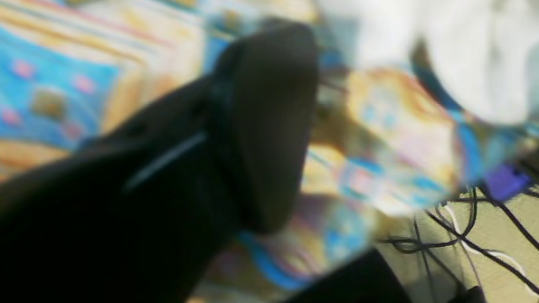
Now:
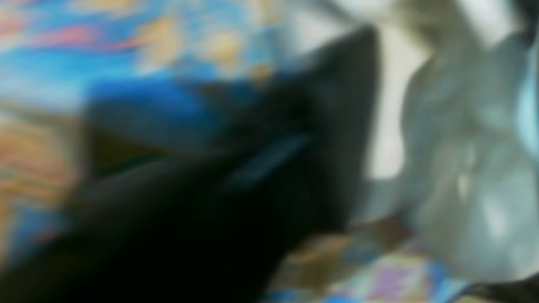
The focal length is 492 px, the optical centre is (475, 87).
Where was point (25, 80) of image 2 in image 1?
out of view
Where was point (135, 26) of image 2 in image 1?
out of view
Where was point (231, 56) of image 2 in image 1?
out of view
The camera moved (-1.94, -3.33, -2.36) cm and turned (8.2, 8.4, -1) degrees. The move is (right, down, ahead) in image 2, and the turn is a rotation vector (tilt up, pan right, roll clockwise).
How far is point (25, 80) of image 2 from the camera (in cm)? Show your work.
In image 1: out of view, so can't triangulate
Depth ≈ 13.1 cm
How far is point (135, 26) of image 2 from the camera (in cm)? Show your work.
In image 1: out of view, so can't triangulate
Depth ≈ 14.2 cm
